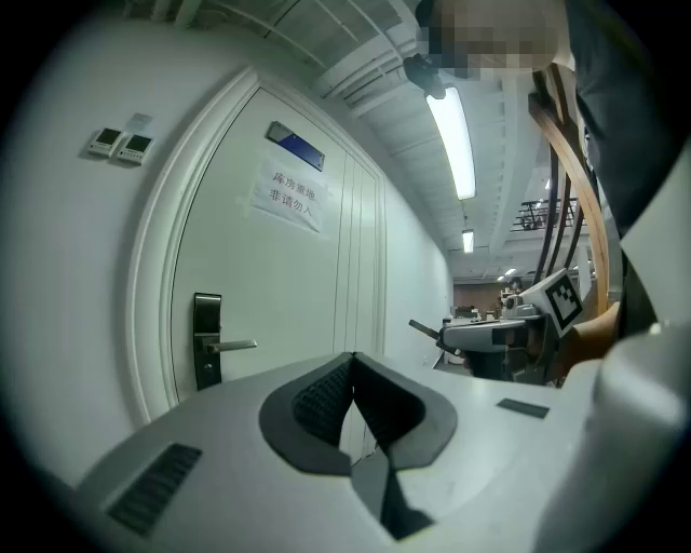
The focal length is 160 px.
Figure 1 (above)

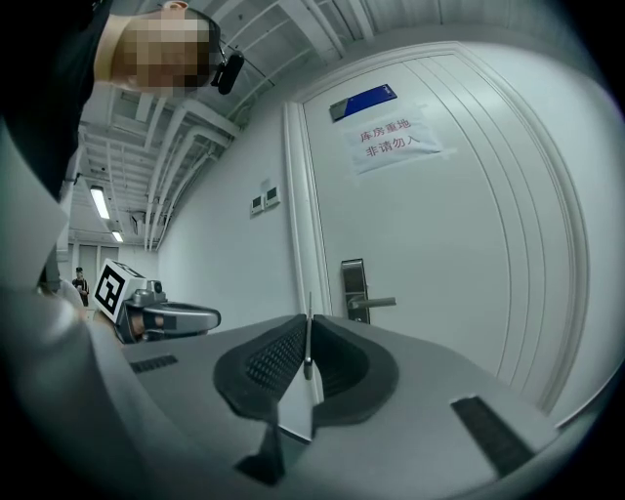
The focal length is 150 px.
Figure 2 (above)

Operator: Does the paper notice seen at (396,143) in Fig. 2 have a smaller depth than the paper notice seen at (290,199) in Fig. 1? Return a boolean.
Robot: true
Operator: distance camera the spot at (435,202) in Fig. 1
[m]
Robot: 2.146
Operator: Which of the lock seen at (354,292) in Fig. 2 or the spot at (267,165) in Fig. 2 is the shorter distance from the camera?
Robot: lock seen at (354,292) in Fig. 2
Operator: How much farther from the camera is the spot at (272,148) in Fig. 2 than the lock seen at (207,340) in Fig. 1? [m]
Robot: 0.385
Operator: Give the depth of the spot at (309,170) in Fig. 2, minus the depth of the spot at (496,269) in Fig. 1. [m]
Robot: -3.341
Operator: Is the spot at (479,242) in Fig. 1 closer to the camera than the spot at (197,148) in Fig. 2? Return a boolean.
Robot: false
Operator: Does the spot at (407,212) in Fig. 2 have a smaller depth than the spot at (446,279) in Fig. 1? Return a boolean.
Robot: true
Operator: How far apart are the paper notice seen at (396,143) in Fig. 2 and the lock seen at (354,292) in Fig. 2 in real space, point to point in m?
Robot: 0.532
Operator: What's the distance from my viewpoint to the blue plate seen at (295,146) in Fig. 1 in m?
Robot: 0.583
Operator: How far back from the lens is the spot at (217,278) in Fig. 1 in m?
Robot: 0.382
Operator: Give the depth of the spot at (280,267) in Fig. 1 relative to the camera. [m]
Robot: 0.536
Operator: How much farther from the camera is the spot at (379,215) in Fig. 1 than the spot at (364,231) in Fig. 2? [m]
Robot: 0.617
